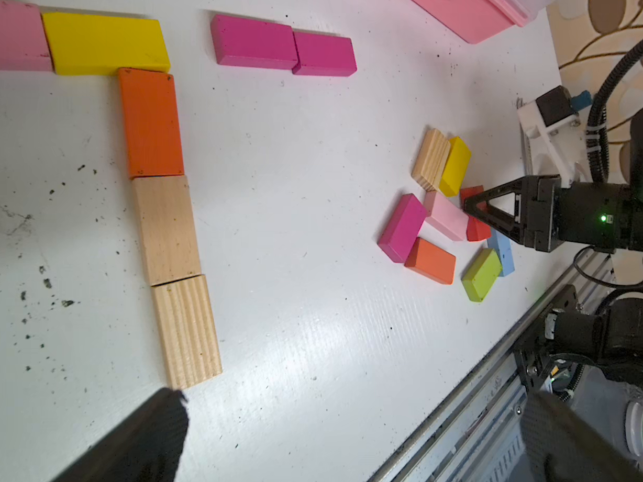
How far is the orange block seen at (154,149) beyond where the jaws currently end, along the gripper axis in cm?
Answer: Estimated 13.9 centimetres.
How far is the pale pink block seen at (7,32) beyond where the jaws currently end, along the gripper axis in cm?
Answer: Estimated 13.1 centimetres.
How far is the yellow block seen at (98,45) beyond where the jaws currently end, along the gripper axis in cm?
Answer: Estimated 15.3 centimetres.
How much left-right adjustment before the fingers are lined up with the pale pink block seen at (7,32) in cm?
Answer: It's 17.4 centimetres left.
In this wrist-cam shot, is the yellow block seen at (98,45) on the left or the right side of the fingers?
Answer: That's left.
The yellow block seen at (98,45) relative to the end effector axis, up/down, as seen from the wrist camera in cm?
Answer: Estimate: 7.6 centimetres up.
Does reaching the orange block seen at (154,149) mean moving the hand left or right?
Answer: I'm going with left.
